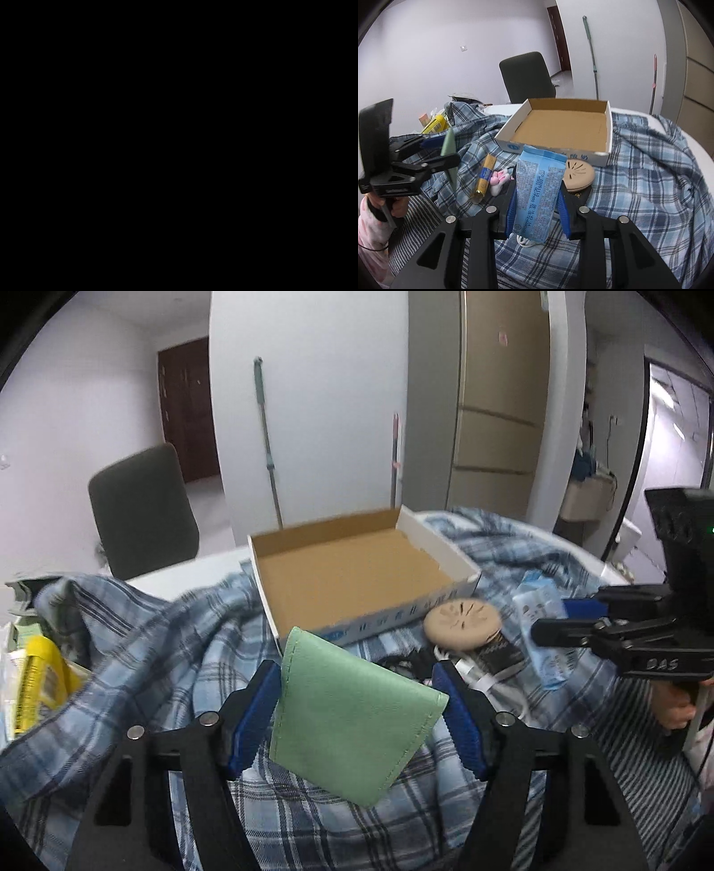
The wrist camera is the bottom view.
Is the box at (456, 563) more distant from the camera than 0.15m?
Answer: Yes
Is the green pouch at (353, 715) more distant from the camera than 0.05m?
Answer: Yes
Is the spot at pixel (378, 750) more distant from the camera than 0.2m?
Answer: No
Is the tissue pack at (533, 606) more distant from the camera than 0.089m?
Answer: Yes
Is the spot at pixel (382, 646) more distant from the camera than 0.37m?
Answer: No
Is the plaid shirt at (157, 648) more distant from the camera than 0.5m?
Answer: No
